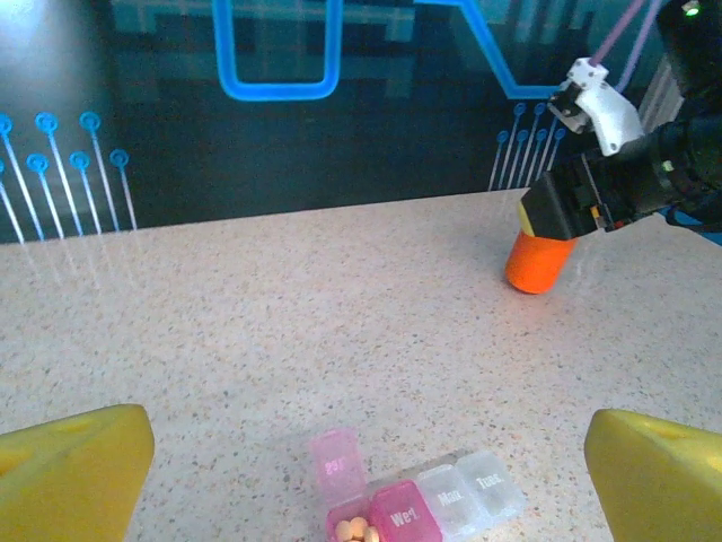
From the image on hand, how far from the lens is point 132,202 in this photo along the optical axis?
490mm

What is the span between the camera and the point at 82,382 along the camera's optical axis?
1.073 ft

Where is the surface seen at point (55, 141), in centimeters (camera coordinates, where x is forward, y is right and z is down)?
(43.2, -30.3, -12.8)

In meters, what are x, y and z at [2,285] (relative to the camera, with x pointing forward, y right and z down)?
(0.408, -0.336, 0.014)

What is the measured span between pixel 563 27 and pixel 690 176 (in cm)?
38.3

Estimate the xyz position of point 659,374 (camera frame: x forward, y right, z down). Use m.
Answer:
(0.386, 0.265, 0.092)

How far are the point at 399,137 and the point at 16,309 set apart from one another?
0.45m

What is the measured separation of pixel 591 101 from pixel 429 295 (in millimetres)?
223

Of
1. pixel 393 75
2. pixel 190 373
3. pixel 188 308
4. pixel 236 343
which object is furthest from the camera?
pixel 393 75

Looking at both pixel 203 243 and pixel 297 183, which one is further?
pixel 297 183

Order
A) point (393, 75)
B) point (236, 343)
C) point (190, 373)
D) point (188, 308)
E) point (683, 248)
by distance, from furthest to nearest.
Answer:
point (683, 248), point (393, 75), point (188, 308), point (236, 343), point (190, 373)

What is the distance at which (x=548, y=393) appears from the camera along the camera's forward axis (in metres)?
0.36

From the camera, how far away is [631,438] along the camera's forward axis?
0.255ft

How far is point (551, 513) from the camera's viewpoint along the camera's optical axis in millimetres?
276

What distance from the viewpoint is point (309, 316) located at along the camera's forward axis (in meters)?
0.41

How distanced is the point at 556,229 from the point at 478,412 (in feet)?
0.54

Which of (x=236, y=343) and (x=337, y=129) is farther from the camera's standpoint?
(x=337, y=129)

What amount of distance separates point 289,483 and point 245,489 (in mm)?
27

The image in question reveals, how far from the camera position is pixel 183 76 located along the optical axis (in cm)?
44.4

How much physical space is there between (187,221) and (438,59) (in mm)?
364

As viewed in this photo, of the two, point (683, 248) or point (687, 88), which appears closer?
point (687, 88)

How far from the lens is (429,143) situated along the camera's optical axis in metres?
0.60

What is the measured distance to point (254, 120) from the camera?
49.4cm
